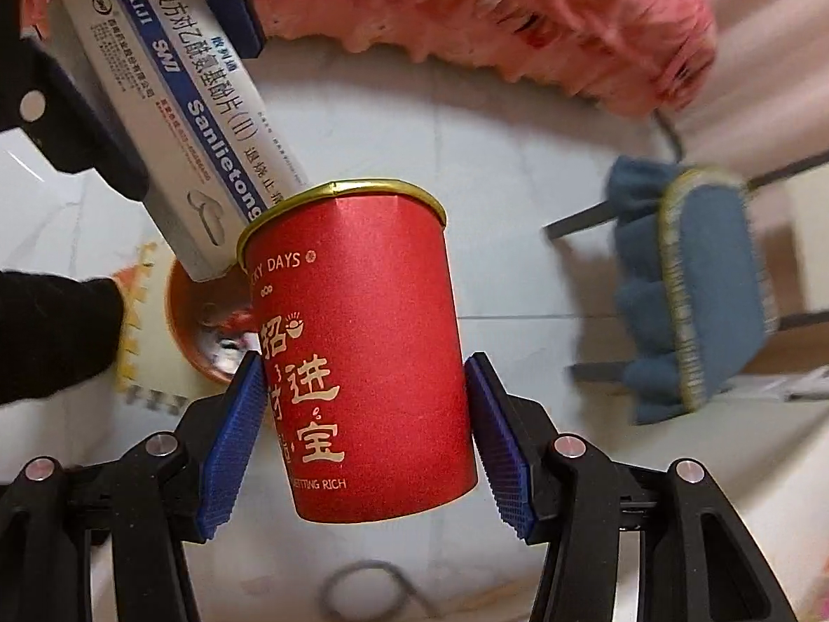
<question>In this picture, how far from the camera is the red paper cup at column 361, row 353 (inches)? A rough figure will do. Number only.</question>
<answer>4</answer>
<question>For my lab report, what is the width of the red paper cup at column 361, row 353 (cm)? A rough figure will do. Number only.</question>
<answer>5</answer>
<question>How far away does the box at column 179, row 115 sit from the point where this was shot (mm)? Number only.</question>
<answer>121</answer>
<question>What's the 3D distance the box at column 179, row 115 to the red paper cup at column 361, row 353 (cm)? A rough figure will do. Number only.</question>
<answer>9</answer>
